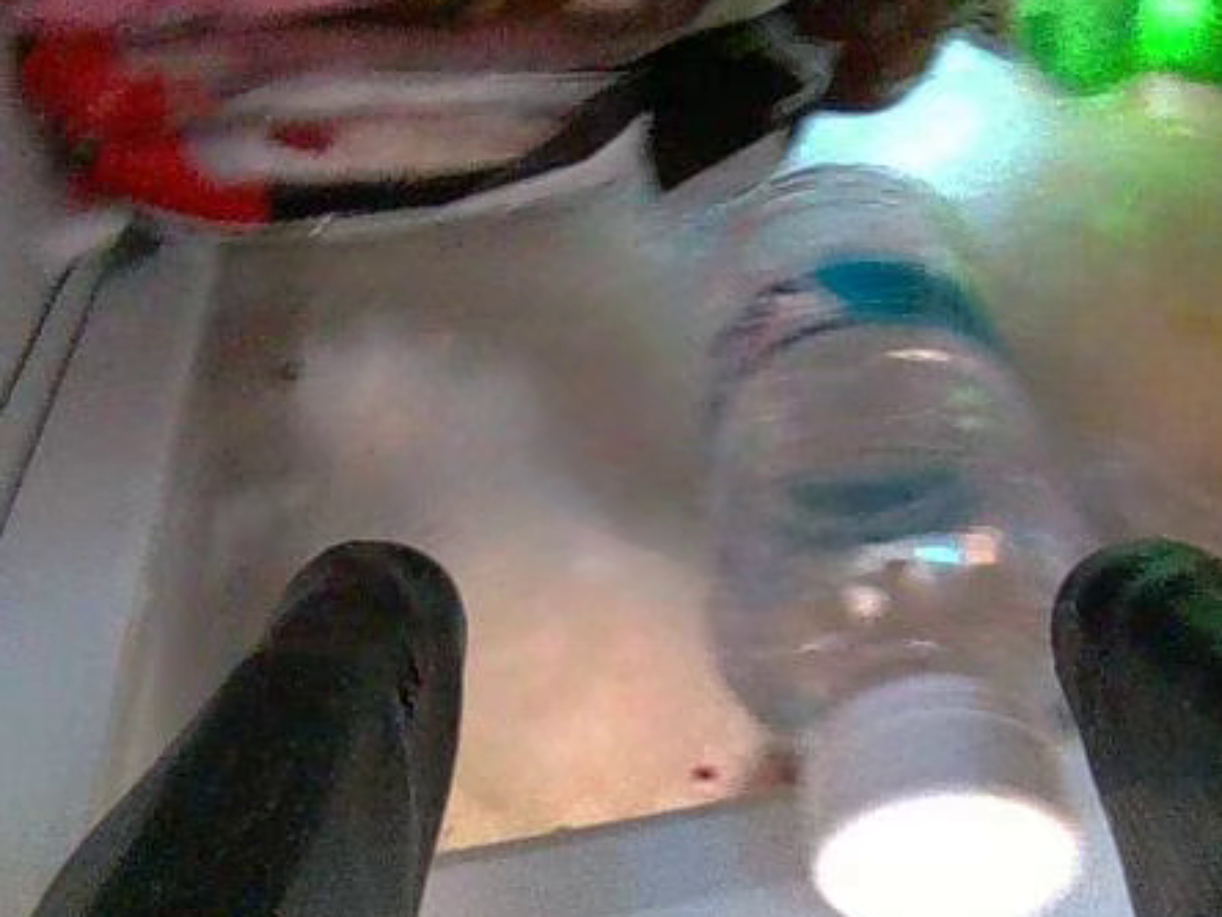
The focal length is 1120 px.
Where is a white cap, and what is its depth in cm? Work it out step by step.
Location: (937, 805)
Endpoints: (810, 833), (1063, 782)
Apparent span = √((1063 - 810)² + (833 - 782)²) = 258 px
Physical span ≈ 2.6 cm
Depth = focal length × physical span / apparent span = 1120 × 2.6 / 258 = 11.3 cm
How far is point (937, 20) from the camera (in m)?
0.336
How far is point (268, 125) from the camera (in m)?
0.261
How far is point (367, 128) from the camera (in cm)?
26.7
